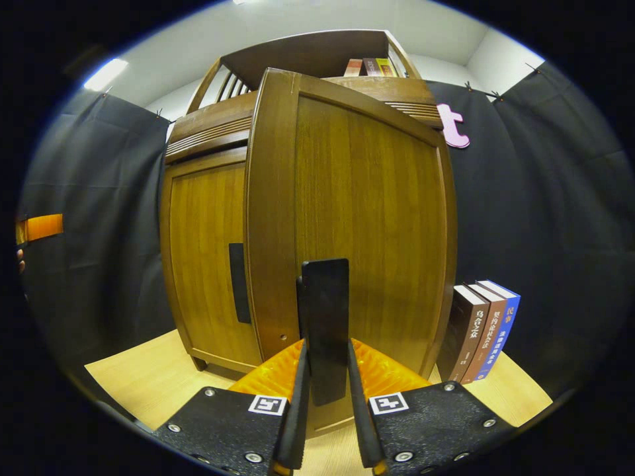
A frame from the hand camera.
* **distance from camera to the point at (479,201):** 702 millimeters
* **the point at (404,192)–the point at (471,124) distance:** 993 millimeters
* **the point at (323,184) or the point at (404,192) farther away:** the point at (404,192)
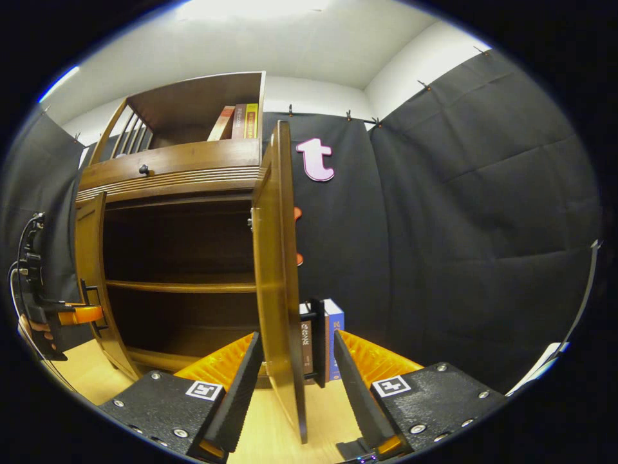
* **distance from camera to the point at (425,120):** 796 millimeters
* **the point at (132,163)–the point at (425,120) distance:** 1243 millimeters
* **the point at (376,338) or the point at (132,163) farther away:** the point at (376,338)
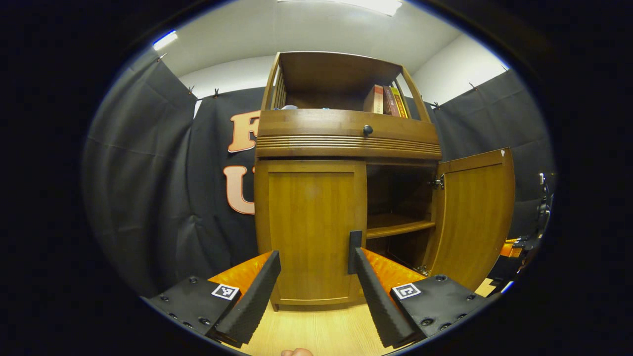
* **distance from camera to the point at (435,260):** 361 millimeters
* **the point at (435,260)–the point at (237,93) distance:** 1629 millimeters
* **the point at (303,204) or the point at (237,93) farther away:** the point at (237,93)
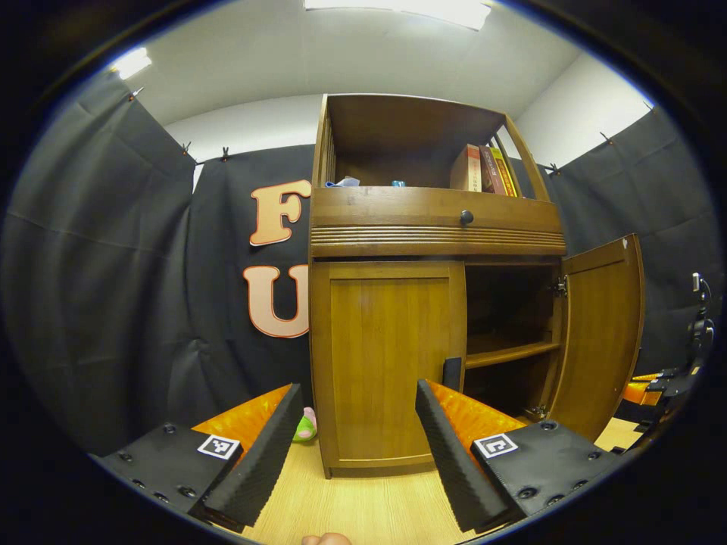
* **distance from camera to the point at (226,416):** 86 millimeters
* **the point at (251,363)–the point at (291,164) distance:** 1082 millimeters
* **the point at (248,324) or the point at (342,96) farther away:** the point at (248,324)
